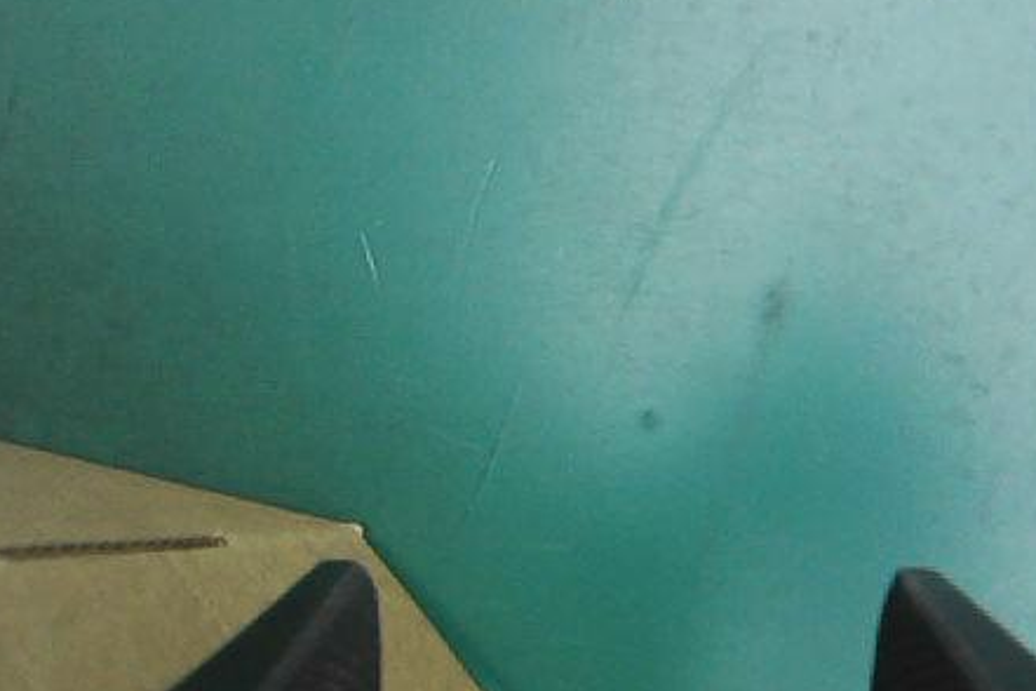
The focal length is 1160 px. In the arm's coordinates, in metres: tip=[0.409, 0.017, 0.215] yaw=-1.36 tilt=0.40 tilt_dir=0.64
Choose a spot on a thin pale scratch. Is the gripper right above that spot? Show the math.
Thin pale scratch: at (691, 168)
Spot straight below the gripper: (724, 489)
Offset right in the image: about -0.009 m
Offset up in the image: about 0.072 m
Image right, in the arm's axes = (cos(yaw), sin(yaw)) = (cos(-1.36), sin(-1.36)) = (0.209, -0.978)
Image up, in the arm's axes = (-sin(yaw), cos(yaw)) = (0.978, 0.209)
Move = offset right * image right + offset up * image up = -0.009 * (0.209, -0.978) + 0.072 * (0.978, 0.209) = (0.069, 0.024) m
Target = tip + move = (0.409, 0.017) + (0.069, 0.024) = (0.478, 0.041) m
Distance to move = sqrt(0.069^2 + 0.024^2) = 0.073 m
Lined up (within 0.02 m)? 0.073 >= 0.02, so no
